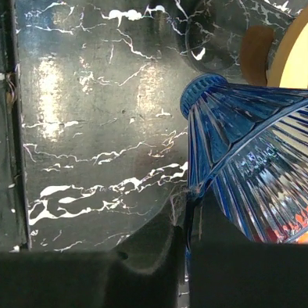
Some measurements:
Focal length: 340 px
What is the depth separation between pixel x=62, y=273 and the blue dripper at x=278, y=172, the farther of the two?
That's about 137mm.
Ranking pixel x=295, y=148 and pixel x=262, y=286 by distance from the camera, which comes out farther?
Pixel x=295, y=148.
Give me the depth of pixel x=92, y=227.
Its depth is about 378mm.
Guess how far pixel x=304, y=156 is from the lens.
It's about 162mm away.
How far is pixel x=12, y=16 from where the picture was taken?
Roughly 259mm.
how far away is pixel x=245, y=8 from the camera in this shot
290mm.
